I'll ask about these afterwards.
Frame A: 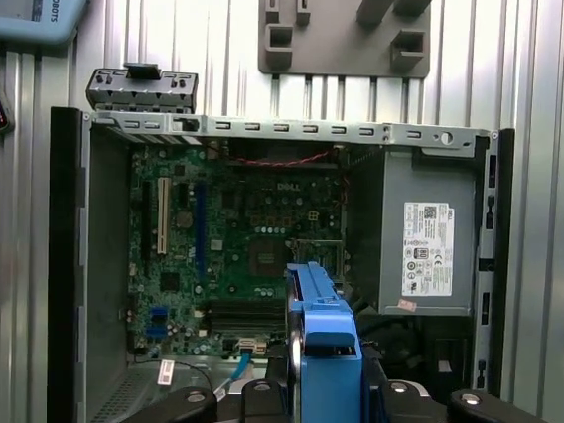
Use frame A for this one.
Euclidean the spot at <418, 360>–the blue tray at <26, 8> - 60.1 cm
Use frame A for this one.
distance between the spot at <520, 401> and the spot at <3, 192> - 69.2 cm
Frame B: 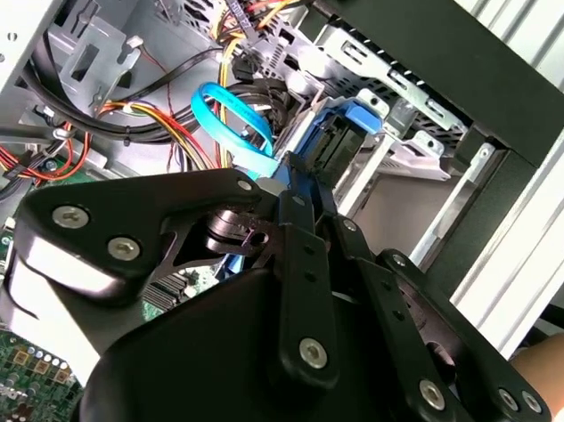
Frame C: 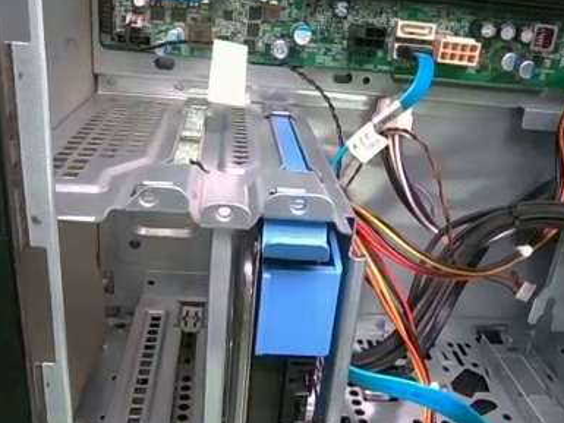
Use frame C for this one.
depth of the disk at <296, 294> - 15.5 cm
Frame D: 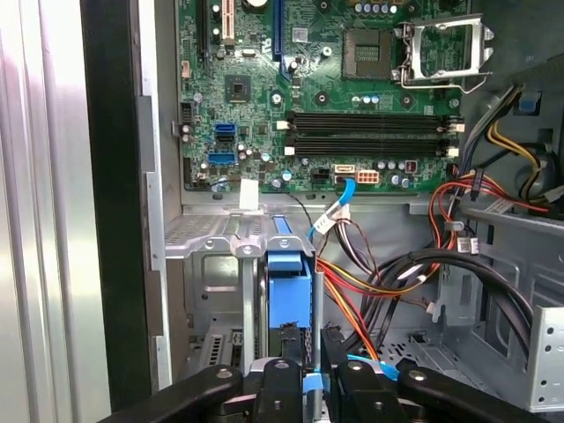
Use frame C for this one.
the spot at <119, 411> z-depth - 23.8 cm
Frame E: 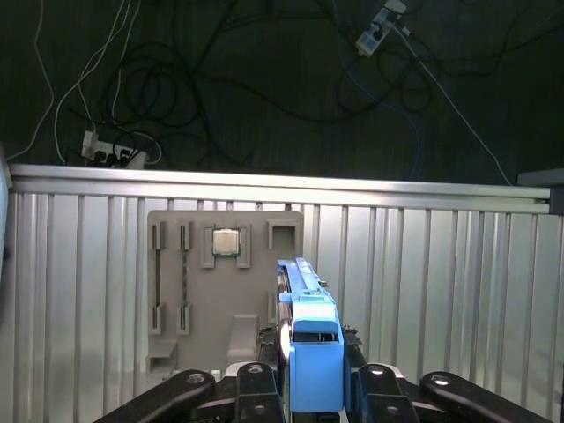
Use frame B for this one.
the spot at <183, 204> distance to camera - 9.0 cm
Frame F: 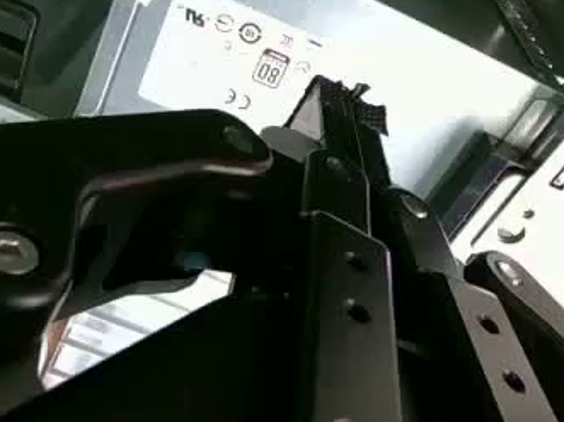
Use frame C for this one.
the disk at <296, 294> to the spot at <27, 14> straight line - 9.1 cm
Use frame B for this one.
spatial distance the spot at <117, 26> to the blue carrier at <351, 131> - 21.4 cm
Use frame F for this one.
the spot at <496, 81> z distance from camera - 20.5 cm
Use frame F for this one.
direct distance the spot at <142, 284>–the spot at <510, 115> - 14.6 cm
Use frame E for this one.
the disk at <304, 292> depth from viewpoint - 16.4 cm
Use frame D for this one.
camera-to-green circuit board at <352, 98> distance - 30.7 cm
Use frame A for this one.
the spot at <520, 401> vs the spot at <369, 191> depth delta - 12.5 cm
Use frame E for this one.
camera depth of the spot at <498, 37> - 133.4 cm
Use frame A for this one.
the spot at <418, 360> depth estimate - 46.5 cm
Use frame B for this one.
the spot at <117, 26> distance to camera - 27.0 cm
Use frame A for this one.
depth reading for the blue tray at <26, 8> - 43.7 cm
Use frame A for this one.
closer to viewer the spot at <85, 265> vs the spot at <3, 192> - the spot at <85, 265>
